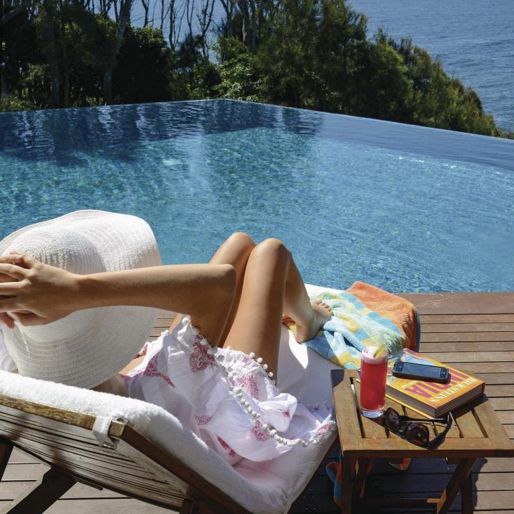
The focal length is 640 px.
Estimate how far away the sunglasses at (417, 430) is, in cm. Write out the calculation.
Edges: (381, 420), (450, 428)
True size across the line of sight ≈ 15.9 cm
Size in the image = √((450 - 381)² + (428 - 420)²) = 69 px
Distance from the camera = focal length · true size / size in the image = 640 · 15.9 / 69 = 147.5 cm
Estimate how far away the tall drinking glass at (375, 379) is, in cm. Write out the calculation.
Edges: (375, 347), (370, 418)
True size across the line of sight ≈ 17.2 cm
Size in the image = √((375 - 370)² + (418 - 347)²) = 71 px
Distance from the camera = focal length · true size / size in the image = 640 · 17.2 / 71 = 155.0 cm
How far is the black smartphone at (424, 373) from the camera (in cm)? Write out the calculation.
Edges: (392, 368), (450, 376)
True size across the line of sight ≈ 15.0 cm
Size in the image = √((450 - 392)² + (376 - 368)²) = 59 px
Distance from the camera = focal length · true size / size in the image = 640 · 15.0 / 59 = 162.7 cm
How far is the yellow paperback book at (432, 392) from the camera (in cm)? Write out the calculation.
Edges: (389, 363), (474, 399)
True size across the line of sight ≈ 23.0 cm
Size in the image = √((474 - 389)² + (399 - 363)²) = 92 px
Distance from the camera = focal length · true size / size in the image = 640 · 23.0 / 92 = 160.0 cm
